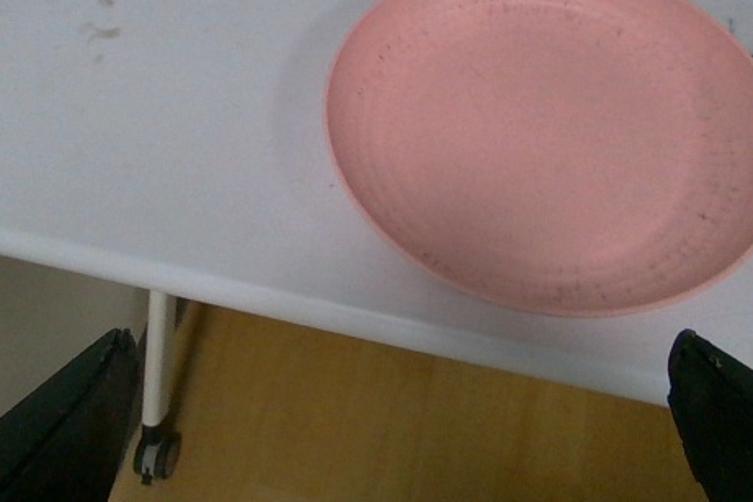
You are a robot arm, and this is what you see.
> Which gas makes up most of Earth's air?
Nitrogen
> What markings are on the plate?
Small dark specks and scuffs
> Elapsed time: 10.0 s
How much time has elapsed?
The elapsed time is 10.0 s.
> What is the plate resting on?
The plate is resting on the table.
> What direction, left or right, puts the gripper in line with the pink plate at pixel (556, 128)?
right
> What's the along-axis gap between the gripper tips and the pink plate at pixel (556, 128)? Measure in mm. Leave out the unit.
247
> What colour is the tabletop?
The tabletop is white.
